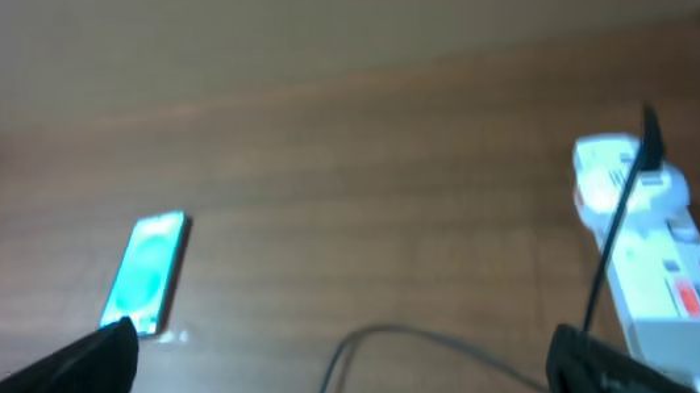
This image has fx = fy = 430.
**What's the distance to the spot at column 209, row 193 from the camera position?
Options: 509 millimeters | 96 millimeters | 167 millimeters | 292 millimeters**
509 millimeters

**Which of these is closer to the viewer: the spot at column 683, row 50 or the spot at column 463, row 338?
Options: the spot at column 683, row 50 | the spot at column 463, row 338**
the spot at column 463, row 338

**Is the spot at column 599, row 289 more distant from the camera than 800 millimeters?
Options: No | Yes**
No

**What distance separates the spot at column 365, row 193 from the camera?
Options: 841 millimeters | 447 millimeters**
447 millimeters

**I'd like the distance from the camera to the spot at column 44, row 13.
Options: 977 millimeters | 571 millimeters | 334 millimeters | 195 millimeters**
571 millimeters

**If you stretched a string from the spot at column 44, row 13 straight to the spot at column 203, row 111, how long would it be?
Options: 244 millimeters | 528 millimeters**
244 millimeters

